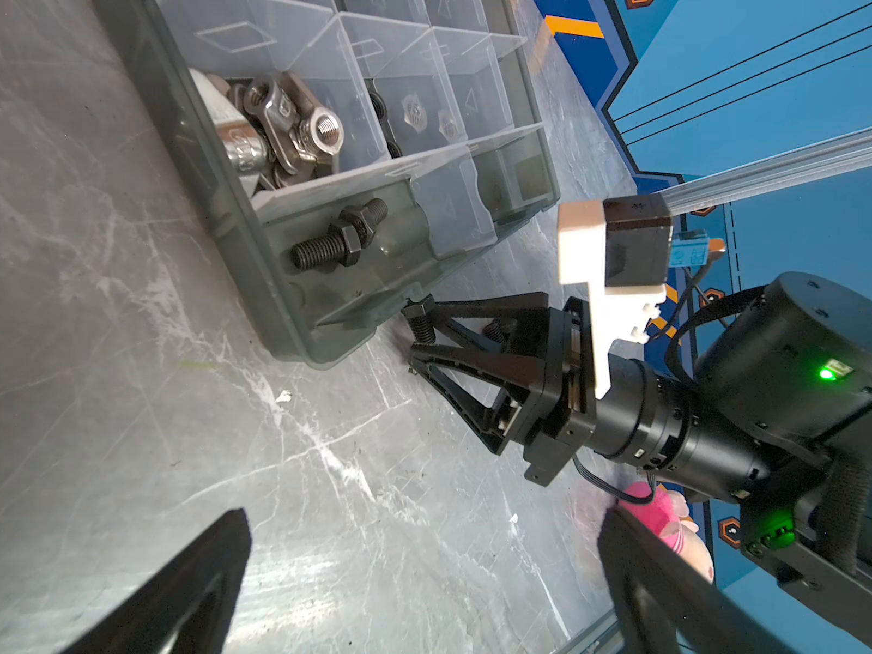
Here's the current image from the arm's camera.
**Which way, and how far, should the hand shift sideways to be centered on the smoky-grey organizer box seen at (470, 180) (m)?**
0.032 right

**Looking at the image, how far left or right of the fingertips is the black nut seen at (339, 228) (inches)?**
1.8 left

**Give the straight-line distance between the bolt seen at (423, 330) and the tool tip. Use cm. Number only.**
16.6

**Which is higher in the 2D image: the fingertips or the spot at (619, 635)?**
the fingertips

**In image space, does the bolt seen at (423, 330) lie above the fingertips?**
yes

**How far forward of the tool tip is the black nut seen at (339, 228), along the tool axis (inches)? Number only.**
5.4

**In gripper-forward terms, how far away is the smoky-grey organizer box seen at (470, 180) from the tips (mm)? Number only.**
189

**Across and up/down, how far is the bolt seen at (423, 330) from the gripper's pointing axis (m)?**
0.001 right, 0.032 down

